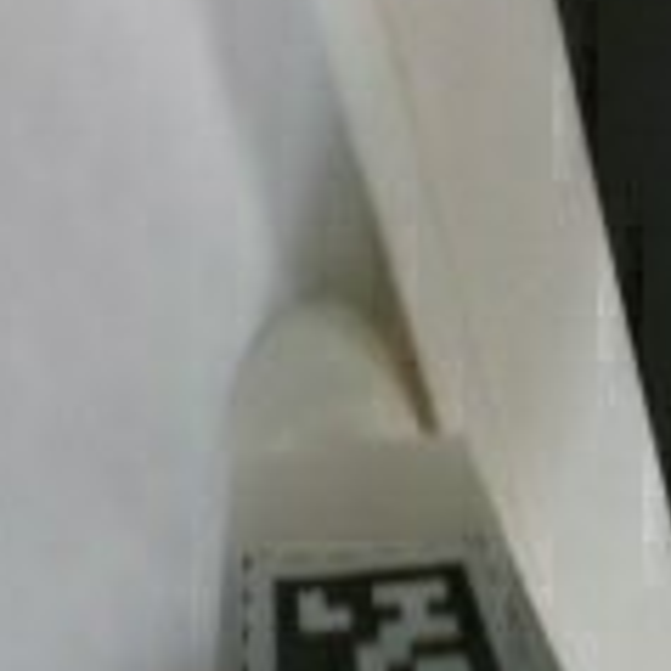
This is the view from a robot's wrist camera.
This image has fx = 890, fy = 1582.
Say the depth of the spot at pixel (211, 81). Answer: About 139 millimeters from the camera.
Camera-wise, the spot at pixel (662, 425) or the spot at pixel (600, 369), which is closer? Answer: It looks like the spot at pixel (600, 369) is nearer.
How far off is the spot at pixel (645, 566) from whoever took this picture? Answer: It's roughly 138 millimeters from the lens.
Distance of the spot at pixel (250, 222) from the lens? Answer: The camera is 145 millimeters from the spot at pixel (250, 222).
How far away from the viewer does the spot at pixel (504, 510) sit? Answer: Its depth is about 132 millimeters.
